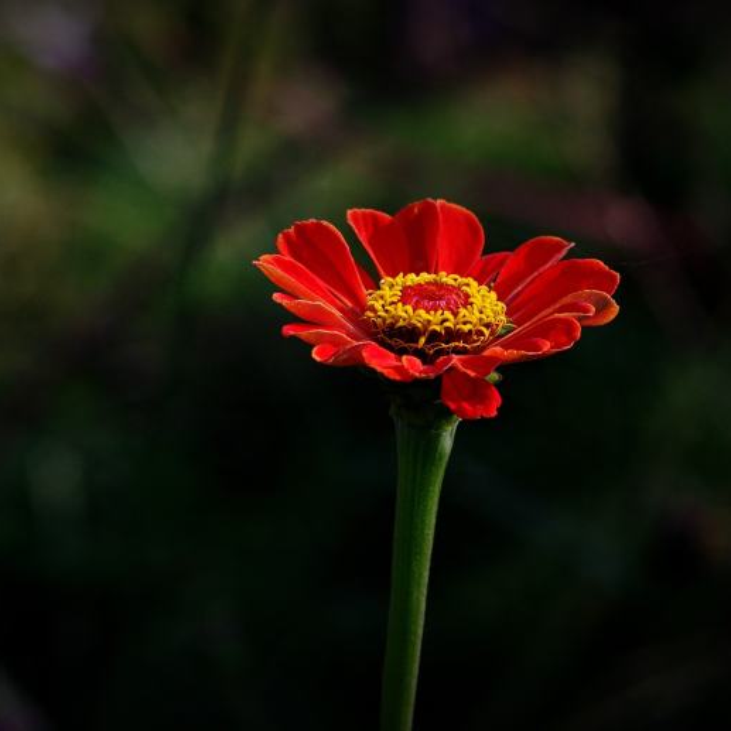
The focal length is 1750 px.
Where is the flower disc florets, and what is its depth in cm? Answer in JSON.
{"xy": [434, 313], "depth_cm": 29.6}
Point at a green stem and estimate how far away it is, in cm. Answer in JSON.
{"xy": [412, 549], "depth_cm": 27.6}
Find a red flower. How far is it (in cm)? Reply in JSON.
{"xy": [436, 299], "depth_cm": 30.0}
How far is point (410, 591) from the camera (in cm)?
27.4
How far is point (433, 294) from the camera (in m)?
0.300
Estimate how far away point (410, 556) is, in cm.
27.5
